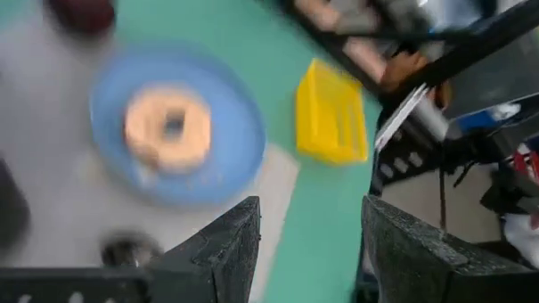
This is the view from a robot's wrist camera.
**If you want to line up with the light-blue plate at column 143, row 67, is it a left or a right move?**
Left.

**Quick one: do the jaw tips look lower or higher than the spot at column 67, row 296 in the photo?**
Higher.

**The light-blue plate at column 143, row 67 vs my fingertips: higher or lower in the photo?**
Higher.

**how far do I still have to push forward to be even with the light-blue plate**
Roughly 9.6in.

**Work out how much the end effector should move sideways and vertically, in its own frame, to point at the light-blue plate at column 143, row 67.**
6.8in to the left / 1.8in up.

